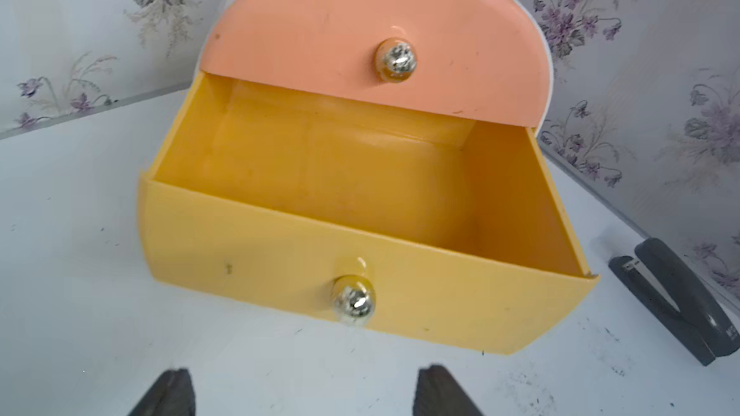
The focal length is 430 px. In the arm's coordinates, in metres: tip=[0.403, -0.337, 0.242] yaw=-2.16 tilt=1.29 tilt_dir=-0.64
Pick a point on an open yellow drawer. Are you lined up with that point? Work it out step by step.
Open yellow drawer: pixel (265, 272)
Spot straight below the gripper: below the picture
Error right in the picture ≈ -0.005 m
Error up in the picture ≈ 0.082 m
Picture right, in the arm's axes = (cos(yaw), sin(yaw)) = (cos(-2.16), sin(-2.16)) = (-0.556, -0.831)
Picture up, in the arm's axes = (-sin(yaw), cos(yaw)) = (0.831, -0.556)
Move = error right × picture right + error up × picture up = -0.005 × (-0.556, -0.831) + 0.082 × (0.831, -0.556) = (0.071, -0.041) m
Target = tip + move = (0.403, -0.337) + (0.071, -0.041) = (0.474, -0.378) m
Length of the move = √(0.071² + (-0.041)²) = 0.082 m
Lined up (within 0.02 m)? 0.082 ≥ 0.02, so no
